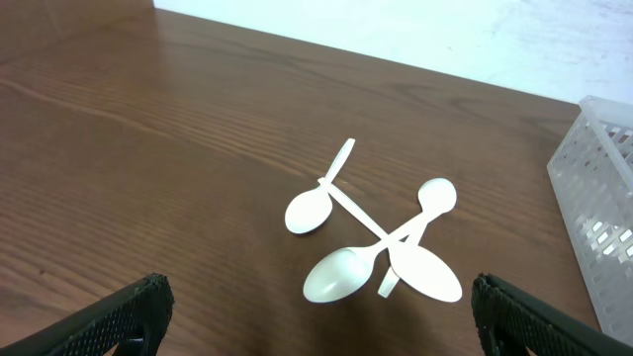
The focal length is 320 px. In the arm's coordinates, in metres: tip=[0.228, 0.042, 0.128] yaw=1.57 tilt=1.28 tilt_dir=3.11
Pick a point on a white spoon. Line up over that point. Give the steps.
White spoon: at (309, 211)
Spot straight below the gripper: below the image
Gap right in the image ≈ 0.008 m
Gap up in the image ≈ 0.144 m
Image right, in the arm's axes = (cos(yaw), sin(yaw)) = (cos(1.57), sin(1.57)) = (0.001, 1.000)
Image up, in the arm's axes = (-sin(yaw), cos(yaw)) = (-1.000, 0.001)
Move = gap right × image right + gap up × image up = 0.008 × (0.001, 1.000) + 0.144 × (-1.000, 0.001) = (-0.144, 0.008) m
Target = tip + move = (0.228, 0.042) + (-0.144, 0.008) = (0.084, 0.050) m
Distance to move = √((-0.144)² + 0.008²) = 0.144 m
Already lined up (within 0.02 m)? 0.144 ≥ 0.02, so no
